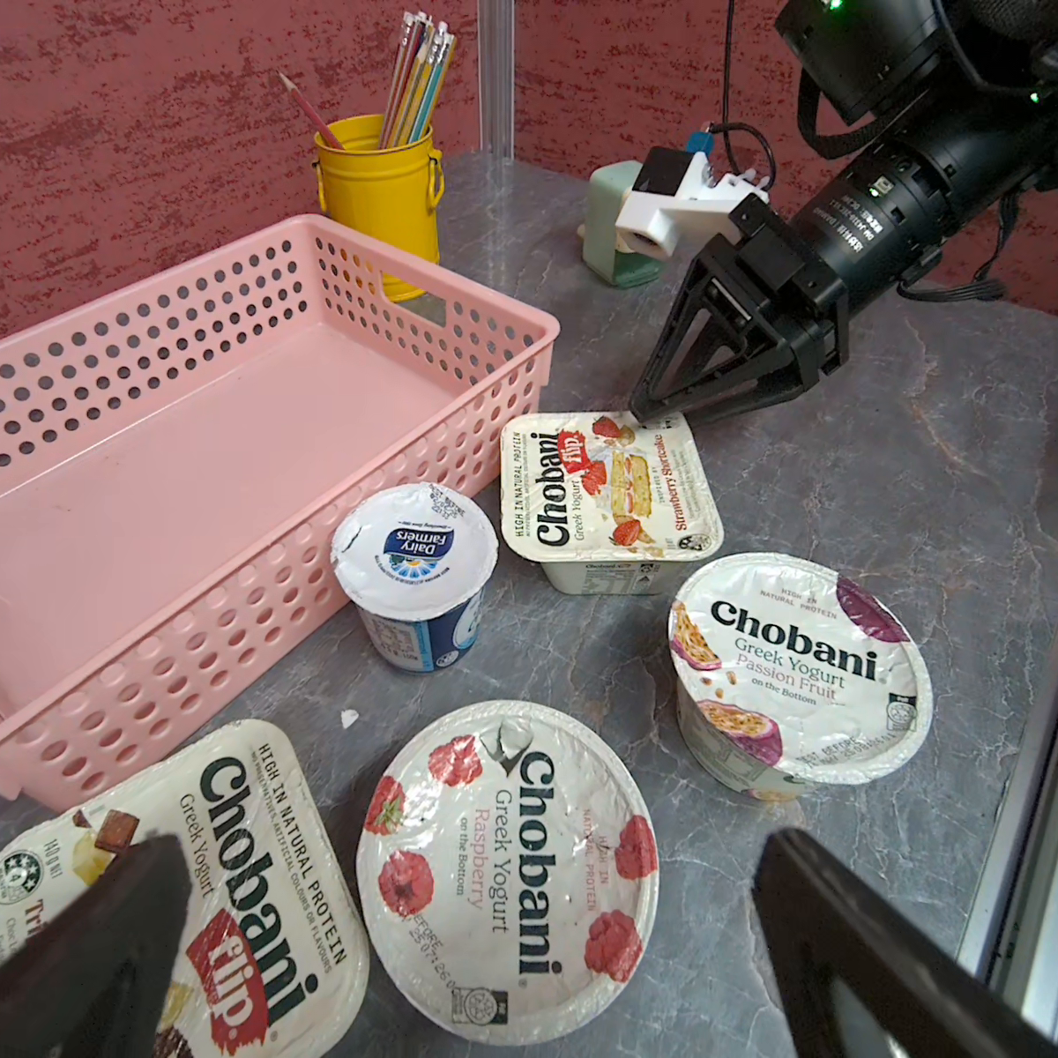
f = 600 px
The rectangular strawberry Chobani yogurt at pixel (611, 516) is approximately 0.109 m in width.
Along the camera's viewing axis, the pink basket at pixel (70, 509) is 0.375 m out.
